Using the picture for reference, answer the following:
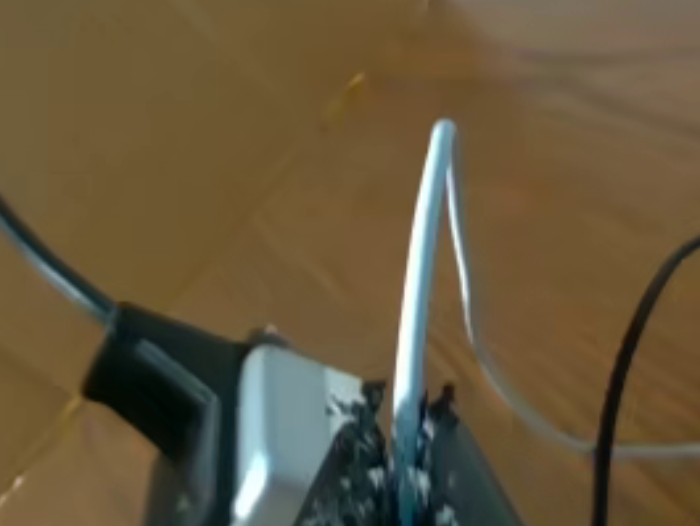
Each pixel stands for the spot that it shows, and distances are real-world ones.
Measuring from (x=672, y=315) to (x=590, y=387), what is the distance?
0.191ft

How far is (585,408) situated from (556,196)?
17.3 cm

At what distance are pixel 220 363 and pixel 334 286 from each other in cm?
53.7

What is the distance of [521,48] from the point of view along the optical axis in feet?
2.442

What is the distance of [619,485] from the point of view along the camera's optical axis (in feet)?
1.382

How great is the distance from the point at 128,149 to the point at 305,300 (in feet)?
0.886

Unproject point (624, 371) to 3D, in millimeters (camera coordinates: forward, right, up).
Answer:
(458, 147, -57)

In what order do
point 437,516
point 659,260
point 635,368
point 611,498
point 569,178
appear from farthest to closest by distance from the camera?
point 569,178 > point 659,260 > point 635,368 > point 611,498 > point 437,516

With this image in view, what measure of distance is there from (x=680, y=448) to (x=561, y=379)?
0.090 m

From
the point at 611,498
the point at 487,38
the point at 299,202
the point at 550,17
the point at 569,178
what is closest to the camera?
the point at 611,498

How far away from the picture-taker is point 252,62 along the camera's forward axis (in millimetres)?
893

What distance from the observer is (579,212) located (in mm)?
559

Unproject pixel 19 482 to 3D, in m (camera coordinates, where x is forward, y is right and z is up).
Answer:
(0.905, -0.334, -0.221)

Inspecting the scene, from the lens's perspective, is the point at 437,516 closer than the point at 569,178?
Yes

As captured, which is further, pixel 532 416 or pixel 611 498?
pixel 532 416

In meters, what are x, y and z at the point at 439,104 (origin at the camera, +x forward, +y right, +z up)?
(0.779, 0.084, 0.147)

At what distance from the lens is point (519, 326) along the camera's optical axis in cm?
53.6

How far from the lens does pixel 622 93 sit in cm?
60.4

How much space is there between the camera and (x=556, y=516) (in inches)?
17.18

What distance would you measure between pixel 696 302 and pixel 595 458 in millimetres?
99

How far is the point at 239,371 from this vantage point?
174mm

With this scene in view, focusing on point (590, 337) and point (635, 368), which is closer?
point (635, 368)

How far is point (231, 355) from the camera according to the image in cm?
18.0
